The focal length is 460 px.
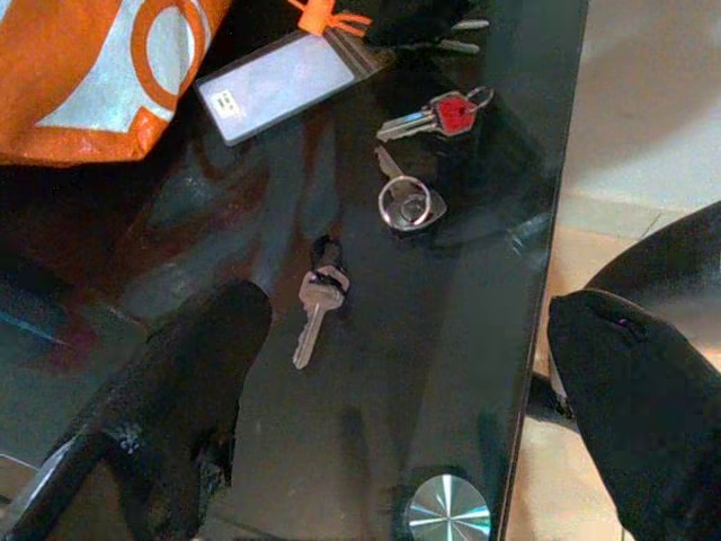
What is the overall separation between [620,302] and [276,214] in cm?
18.2

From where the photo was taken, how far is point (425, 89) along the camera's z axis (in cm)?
25.7

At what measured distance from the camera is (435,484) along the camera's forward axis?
0.183 m

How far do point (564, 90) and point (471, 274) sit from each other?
0.121 m

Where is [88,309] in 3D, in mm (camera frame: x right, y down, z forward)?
(-138, 19, 229)

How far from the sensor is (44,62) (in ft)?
0.641

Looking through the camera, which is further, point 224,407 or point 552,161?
point 552,161

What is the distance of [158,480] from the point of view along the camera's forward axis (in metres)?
0.061

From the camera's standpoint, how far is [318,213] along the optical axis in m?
0.235

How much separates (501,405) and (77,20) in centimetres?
24.6

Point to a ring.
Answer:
(406, 203)

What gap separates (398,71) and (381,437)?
7.80 inches

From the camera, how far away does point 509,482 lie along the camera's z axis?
18.1 centimetres

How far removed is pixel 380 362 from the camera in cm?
20.4

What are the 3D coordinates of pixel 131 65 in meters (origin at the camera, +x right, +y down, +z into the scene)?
(-0.114, -0.101, 0.224)

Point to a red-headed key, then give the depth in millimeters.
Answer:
(447, 114), 239 millimeters

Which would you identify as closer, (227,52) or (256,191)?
(256,191)

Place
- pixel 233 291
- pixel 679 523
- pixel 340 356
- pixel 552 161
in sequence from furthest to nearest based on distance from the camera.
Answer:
1. pixel 552 161
2. pixel 340 356
3. pixel 233 291
4. pixel 679 523

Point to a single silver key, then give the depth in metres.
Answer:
[314,309], 0.214 metres

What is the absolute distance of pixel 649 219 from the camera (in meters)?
0.856
